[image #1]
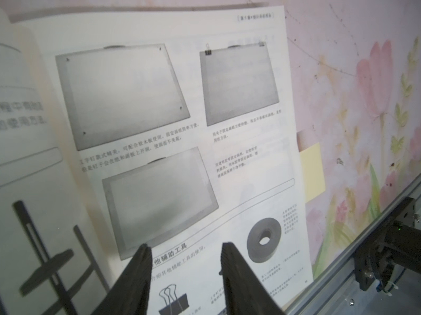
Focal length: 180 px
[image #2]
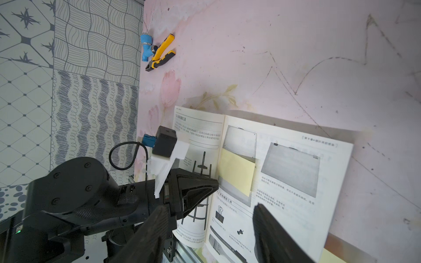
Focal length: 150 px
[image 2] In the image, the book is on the right.
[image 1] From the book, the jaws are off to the right as seen in the photo.
